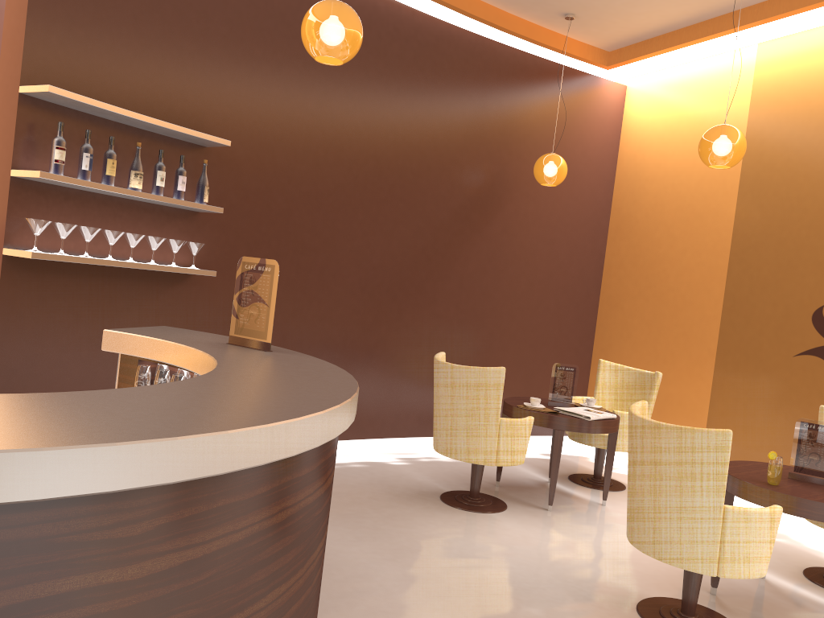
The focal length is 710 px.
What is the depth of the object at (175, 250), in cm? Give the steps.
Edges: (172, 238), (175, 266)
Real size: about 18.2 cm
Apparent size = sqrt((175 - 172)^2 + (266 - 238)^2) = 28 px
Depth = focal length * real size / apparent size = 710 * 18.2 / 28 = 461.5 cm
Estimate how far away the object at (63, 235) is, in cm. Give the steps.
Edges: (63, 223), (63, 254)
Real size: about 17.7 cm
Apparent size = 254 - 223 = 31 px
Depth = focal length * real size / apparent size = 710 * 17.7 / 31 = 405.4 cm
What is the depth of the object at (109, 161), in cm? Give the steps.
Edges: (112, 136), (107, 185)
Real size: about 28.8 cm
Apparent size = sqrt((112 - 107)^2 + (185 - 136)^2) = 49 px
Depth = focal length * real size / apparent size = 710 * 28.8 / 49 = 417.3 cm
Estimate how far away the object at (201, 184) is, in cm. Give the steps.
Edges: (206, 159), (201, 203)
Real size: about 29.3 cm
Apparent size = sqrt((206 - 201)^2 + (203 - 159)^2) = 44 px
Depth = focal length * real size / apparent size = 710 * 29.3 / 44 = 472.8 cm
